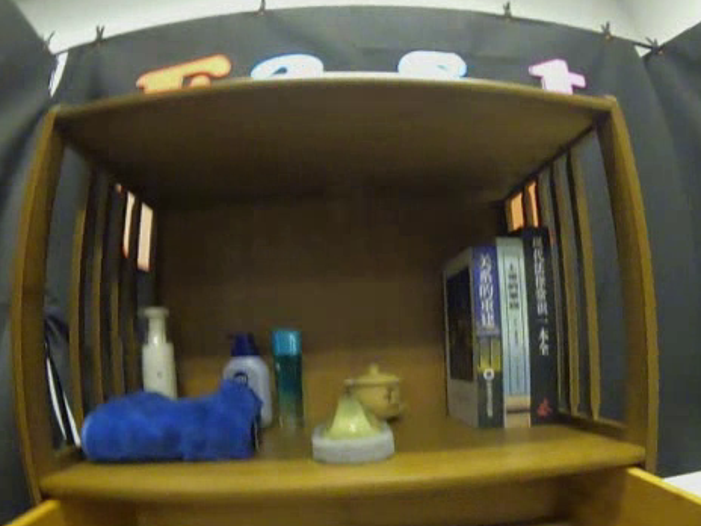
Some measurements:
What is the distance between the camera and pixel (479, 232)?

The depth at pixel (479, 232) is 68.4 centimeters.

Estimate the distance from the camera to pixel (426, 269).

The z-distance from the camera to pixel (426, 269) is 66.8 centimeters.

Between pixel (236, 345) and pixel (401, 372), how far is it?

The Euclidean distance from pixel (401, 372) to pixel (236, 345) measures 22.2 centimeters.

